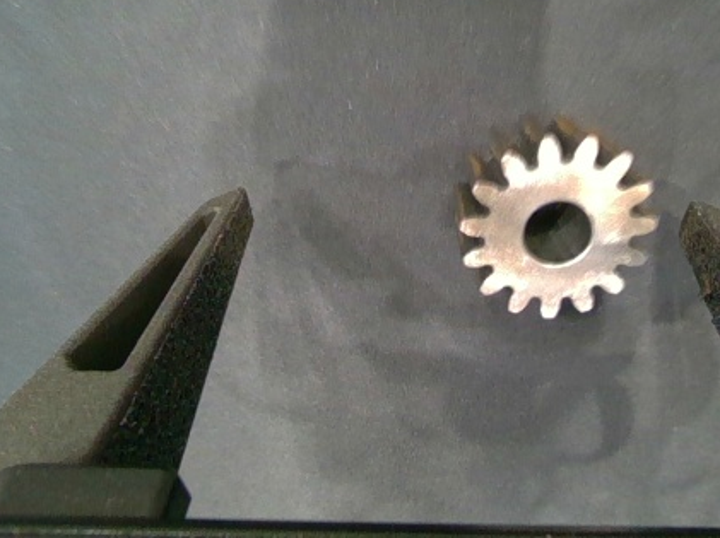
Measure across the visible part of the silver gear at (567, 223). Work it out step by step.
True size ≈ 3.5 cm
Edge pixels: (472, 237), (633, 214)
Apparent size = √((633 - 472)² + (237 - 214)²) = 163 px
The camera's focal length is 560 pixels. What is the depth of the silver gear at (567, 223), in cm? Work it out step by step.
Distance from the camera = focal length × true size / apparent size = 560 × 3.5 / 163 = 12.0 cm
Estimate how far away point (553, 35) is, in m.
0.13
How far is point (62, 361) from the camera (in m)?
0.08
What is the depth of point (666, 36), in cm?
12.8
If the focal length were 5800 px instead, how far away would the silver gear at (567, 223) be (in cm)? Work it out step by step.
Distance from the camera = focal length × true size / apparent size = 5800 × 3.5 / 163 = 124.5 cm
